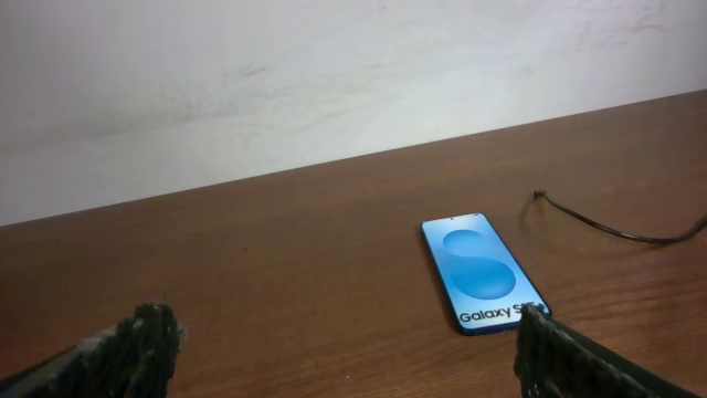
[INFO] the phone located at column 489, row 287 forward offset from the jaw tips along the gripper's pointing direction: 0.18m
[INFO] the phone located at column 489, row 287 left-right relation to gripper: Right
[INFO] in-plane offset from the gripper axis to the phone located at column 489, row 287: Right by 0.12m, down by 0.14m
